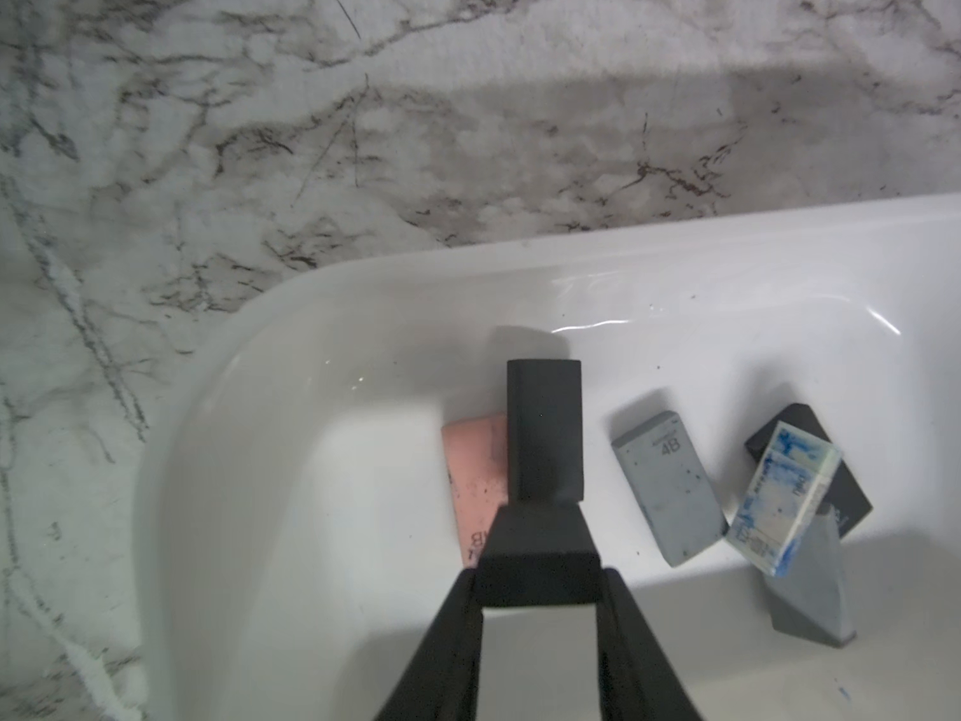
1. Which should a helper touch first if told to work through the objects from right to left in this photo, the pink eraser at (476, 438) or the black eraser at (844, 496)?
The black eraser
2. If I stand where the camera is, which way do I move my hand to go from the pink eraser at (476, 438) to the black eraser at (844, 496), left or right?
Right
